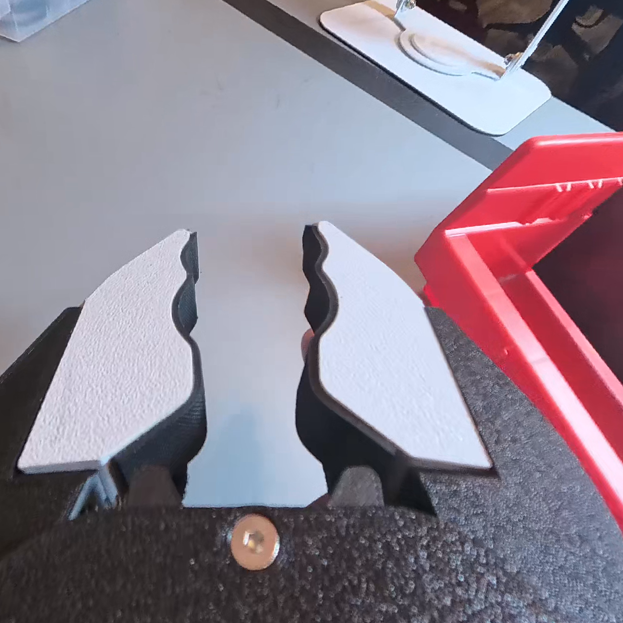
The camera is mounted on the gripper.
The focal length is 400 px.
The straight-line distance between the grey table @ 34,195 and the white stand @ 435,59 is 393 mm.
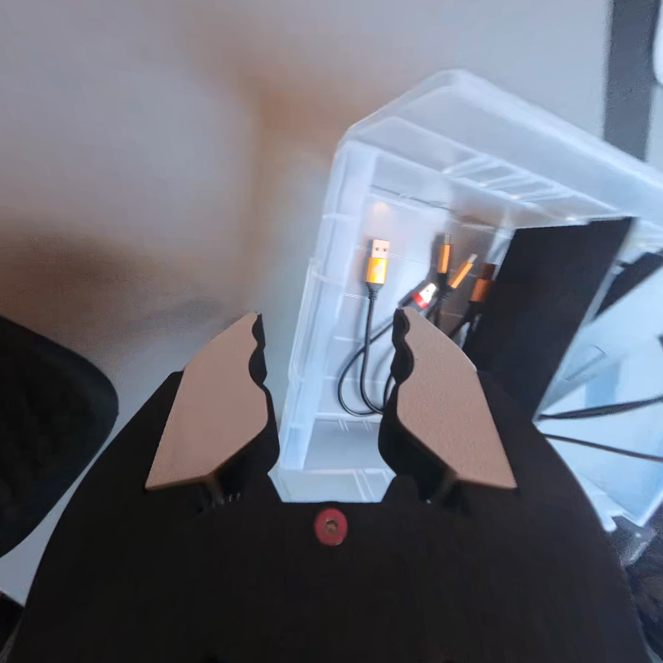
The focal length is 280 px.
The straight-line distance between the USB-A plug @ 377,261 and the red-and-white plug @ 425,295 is 49 mm.
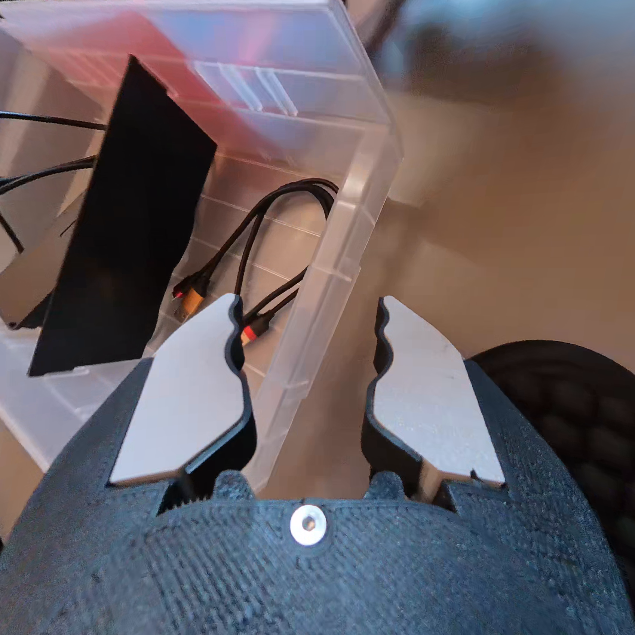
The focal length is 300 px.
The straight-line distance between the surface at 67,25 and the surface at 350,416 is 276 mm.
